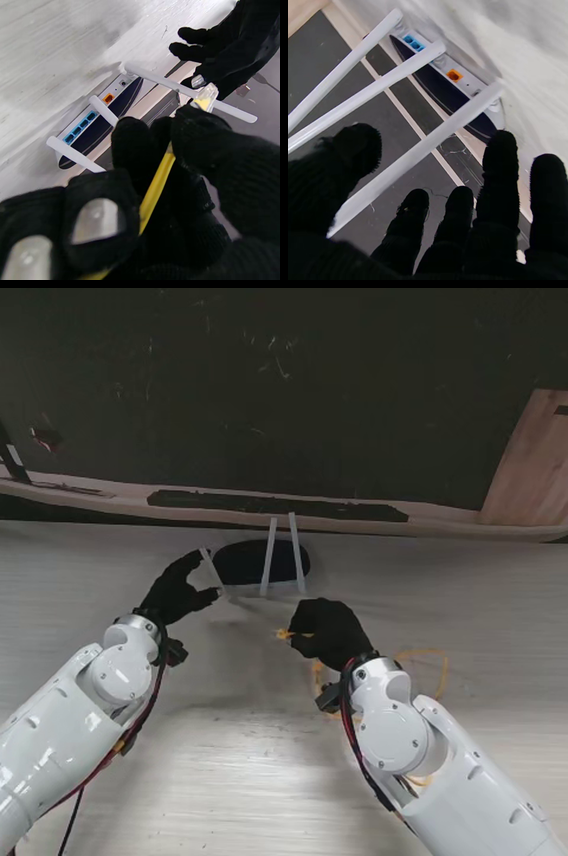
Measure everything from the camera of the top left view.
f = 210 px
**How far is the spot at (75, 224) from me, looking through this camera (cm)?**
About 6.0 centimeters

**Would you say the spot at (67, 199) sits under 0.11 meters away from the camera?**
Yes

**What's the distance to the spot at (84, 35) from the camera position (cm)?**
About 21.9 centimeters

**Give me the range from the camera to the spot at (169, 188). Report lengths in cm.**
About 10.7 centimeters

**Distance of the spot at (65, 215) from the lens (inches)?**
About 2.6 inches

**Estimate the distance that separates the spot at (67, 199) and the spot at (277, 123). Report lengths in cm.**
About 74.8 centimeters

